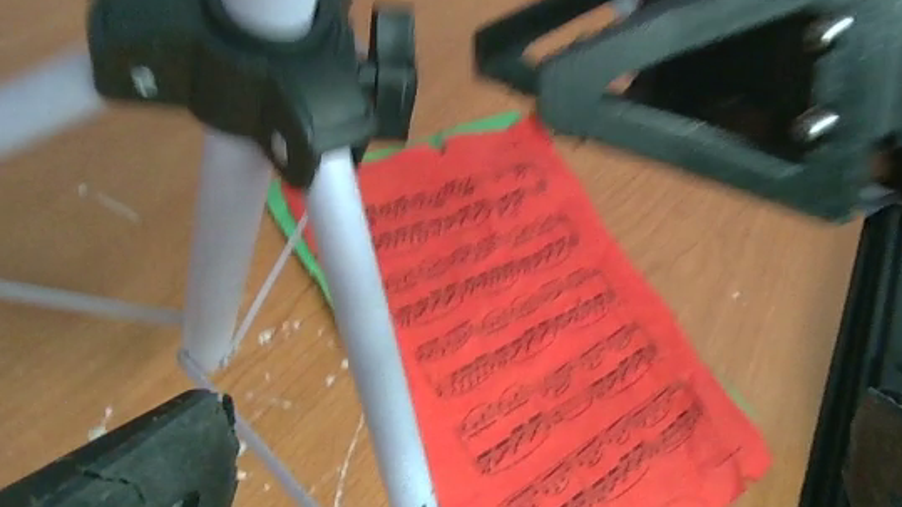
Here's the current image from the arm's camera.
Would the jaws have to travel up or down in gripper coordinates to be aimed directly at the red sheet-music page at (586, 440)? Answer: down
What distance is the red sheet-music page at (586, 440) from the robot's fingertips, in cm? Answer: 30.9 centimetres
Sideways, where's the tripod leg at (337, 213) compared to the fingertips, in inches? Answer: left 1.4 inches
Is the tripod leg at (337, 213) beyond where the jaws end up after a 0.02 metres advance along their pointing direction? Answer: yes
